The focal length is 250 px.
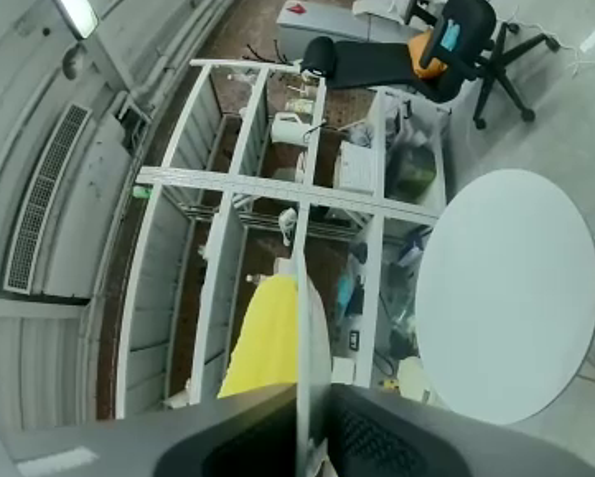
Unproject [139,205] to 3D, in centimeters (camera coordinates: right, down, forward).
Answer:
(-130.2, -28.8, 191.2)

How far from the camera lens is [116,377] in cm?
154.2

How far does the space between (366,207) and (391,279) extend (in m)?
0.625

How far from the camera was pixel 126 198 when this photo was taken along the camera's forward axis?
1.816 meters

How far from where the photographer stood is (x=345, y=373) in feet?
3.709

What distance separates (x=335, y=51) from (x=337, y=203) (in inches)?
33.10

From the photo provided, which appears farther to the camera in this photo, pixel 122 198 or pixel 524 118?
pixel 122 198

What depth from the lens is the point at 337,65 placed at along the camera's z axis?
45.67 inches

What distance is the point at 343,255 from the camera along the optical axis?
1863mm

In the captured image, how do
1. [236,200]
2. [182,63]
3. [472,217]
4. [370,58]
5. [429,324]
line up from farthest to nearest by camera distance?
[182,63]
[236,200]
[370,58]
[429,324]
[472,217]

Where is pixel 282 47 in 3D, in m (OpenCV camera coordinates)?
(-0.159, -1.699, 1.970)

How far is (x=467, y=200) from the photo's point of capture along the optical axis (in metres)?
0.470

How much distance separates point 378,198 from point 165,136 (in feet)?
6.294

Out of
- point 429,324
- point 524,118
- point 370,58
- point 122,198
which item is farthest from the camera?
point 122,198

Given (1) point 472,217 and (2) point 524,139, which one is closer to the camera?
(1) point 472,217

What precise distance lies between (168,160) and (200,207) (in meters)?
0.551

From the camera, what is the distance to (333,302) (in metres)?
1.761

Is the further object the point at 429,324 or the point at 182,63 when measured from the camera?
the point at 182,63

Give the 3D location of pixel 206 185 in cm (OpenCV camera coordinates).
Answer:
(-47.9, -28.2, 129.6)

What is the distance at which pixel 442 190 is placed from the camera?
1345 mm

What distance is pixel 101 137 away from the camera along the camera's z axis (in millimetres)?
1497

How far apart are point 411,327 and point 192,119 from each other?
1.880 meters

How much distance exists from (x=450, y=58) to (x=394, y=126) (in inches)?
31.88
